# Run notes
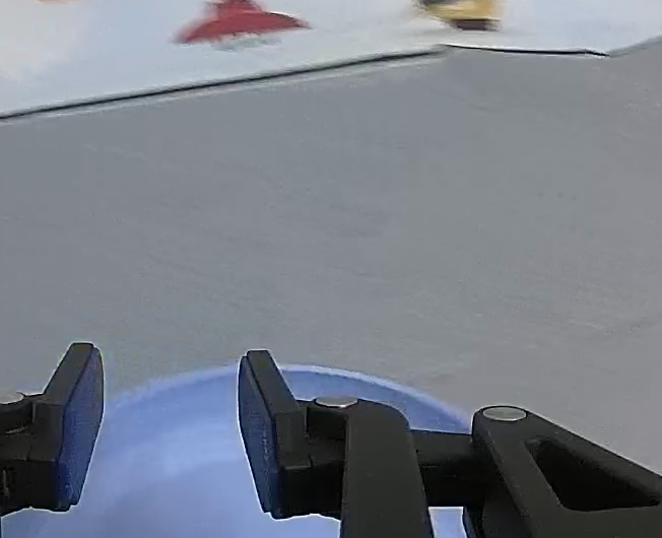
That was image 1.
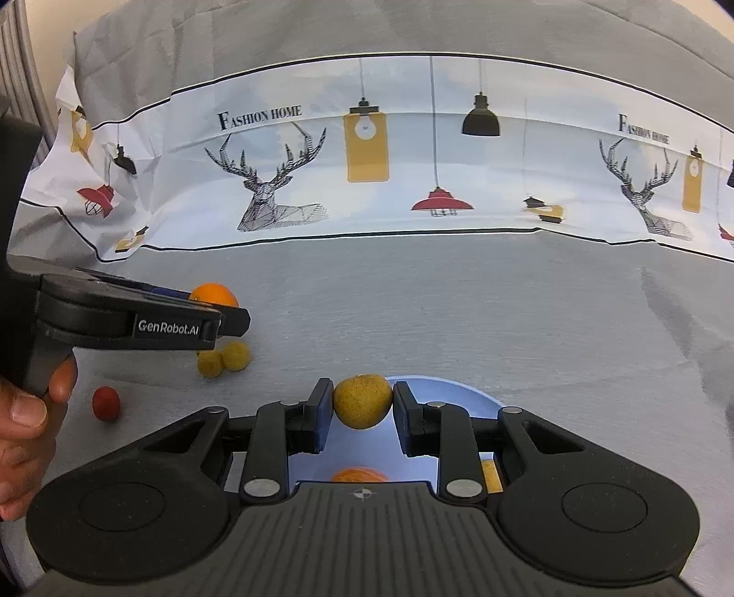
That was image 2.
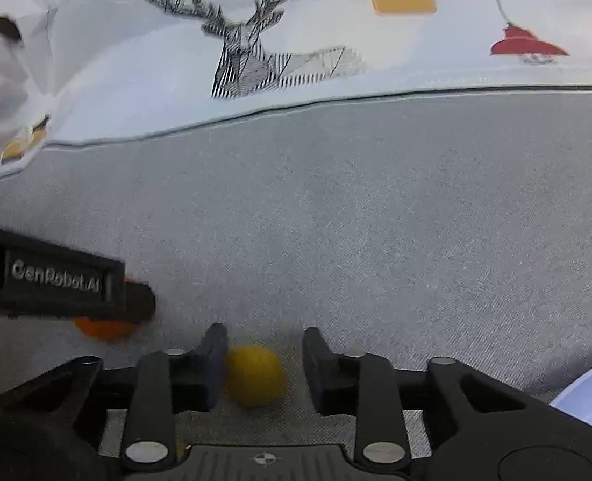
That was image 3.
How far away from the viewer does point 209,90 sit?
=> 30.7 cm
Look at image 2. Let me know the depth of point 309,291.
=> 34.9 cm
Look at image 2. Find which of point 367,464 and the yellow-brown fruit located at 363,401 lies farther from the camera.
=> Point 367,464
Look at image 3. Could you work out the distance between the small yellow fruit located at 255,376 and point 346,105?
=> 19.7 cm
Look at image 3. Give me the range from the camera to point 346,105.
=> 26.6 cm
